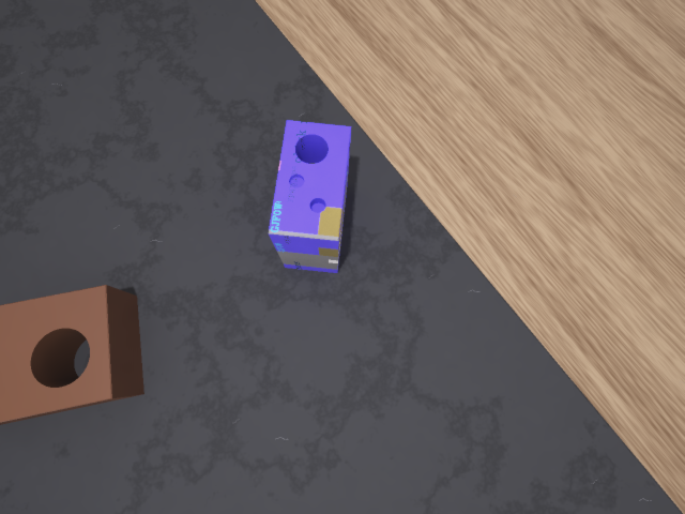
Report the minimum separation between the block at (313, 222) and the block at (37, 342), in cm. 10.7
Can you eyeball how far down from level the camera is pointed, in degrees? 74
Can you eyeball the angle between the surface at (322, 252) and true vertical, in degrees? 0
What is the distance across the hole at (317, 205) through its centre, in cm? 0.9
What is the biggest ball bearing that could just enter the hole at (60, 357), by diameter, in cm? 3.4
